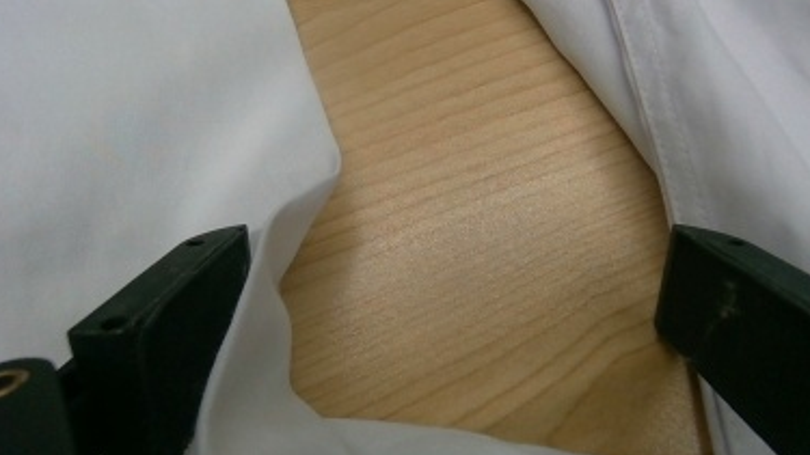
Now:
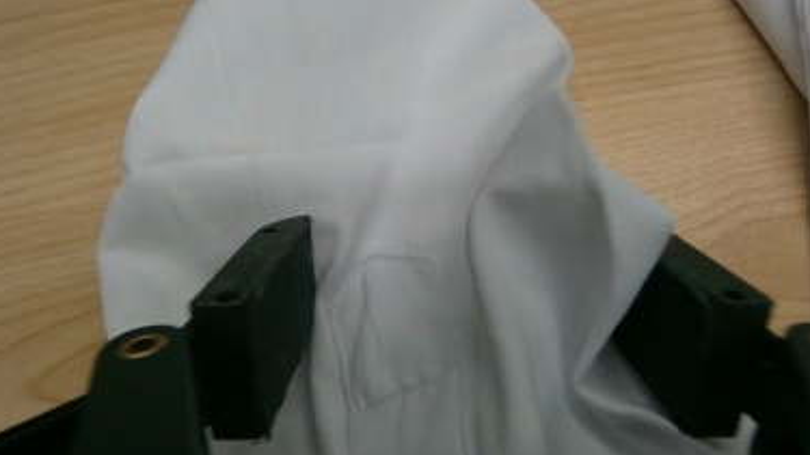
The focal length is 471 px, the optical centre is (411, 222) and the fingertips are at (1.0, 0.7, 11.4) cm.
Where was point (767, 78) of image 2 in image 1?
[618, 159]
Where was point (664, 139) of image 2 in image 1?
[514, 260]
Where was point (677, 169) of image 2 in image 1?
[533, 299]
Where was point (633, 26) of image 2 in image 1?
[464, 115]
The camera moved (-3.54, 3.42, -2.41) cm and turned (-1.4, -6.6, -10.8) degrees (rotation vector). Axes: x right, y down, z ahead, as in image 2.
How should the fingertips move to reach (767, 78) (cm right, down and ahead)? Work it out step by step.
Same point in image 1: (618, 159)
Lens distortion: small
Without the rotation = (618, 159) rotated by (1.4, 6.6, 10.8) degrees = (697, 191)
Parallax in y = 191 - 78 = 113 px
Pixels from centre = 191 - 222 = -31 px
Depth = (focal length * move down - pixels from centre * move ahead) / parallax = (471 * 3.42 - (-31) * (-2.41)) / 113 = (1610.82 - 74.71) / 113 = 1536.11 / 113 = 13.6 cm
Right of the camera = (x - centre x) * depth / focal length = (767 - 411) * 13.6 / 471 = 10.3 cm
Down from the camera = (y - centre y) * depth / focal length = (78 - 222) * 13.6 / 471 = -4.2 cm
From the fingertips = (right, down, depth) - fingertips = (10.3, -4.2, 13.6) - (1.0, 0.7, 11.4) = (9.3, -4.9, 2.2) cm
Between the fingers? no
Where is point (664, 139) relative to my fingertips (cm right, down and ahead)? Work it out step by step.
Same point in image 1: (514, 260)
Lens distortion: small
Without the rotation = (514, 260) rotated by (1.4, 6.6, 10.8) degrees = (564, 274)
Parallax in y = 274 - 139 = 135 px
Pixels from centre = 274 - 222 = 52 px
Depth = (focal length * move down - pixels from centre * move ahead) / parallax = (471 * 3.42 - 52 * (-2.41)) / 135 = (1610.82 - (-125.32)) / 135 = 1736.14 / 135 = 12.9 cm
Right of the camera = (x - centre x) * depth / focal length = (664 - 411) * 12.9 / 471 = 6.9 cm
Down from the camera = (y - centre y) * depth / focal length = (139 - 222) * 12.9 / 471 = -2.3 cm
From the fingertips = (right, down, depth) - fingertips = (6.9, -2.3, 12.9) - (1.0, 0.7, 11.4) = (5.9, -3.0, 1.5) cm
Between the fingers? no
